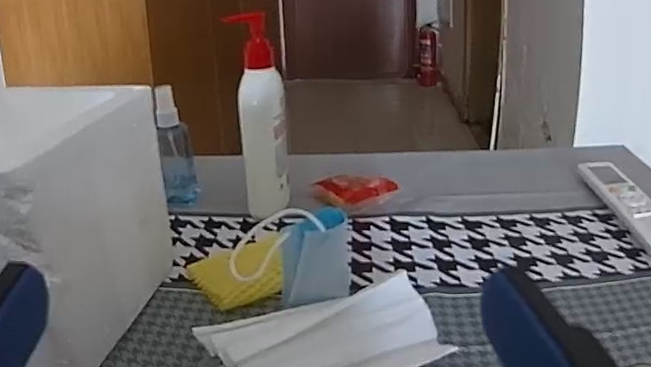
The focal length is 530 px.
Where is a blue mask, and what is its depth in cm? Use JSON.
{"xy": [316, 259], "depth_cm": 32.6}
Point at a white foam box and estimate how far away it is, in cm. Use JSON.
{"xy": [24, 212], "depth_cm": 25.7}
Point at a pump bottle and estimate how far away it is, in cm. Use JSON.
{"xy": [263, 127], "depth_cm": 48.7}
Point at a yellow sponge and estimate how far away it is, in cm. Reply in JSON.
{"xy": [242, 281], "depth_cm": 39.5}
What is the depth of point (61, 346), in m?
0.284
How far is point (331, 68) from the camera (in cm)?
405.4
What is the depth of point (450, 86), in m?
3.336
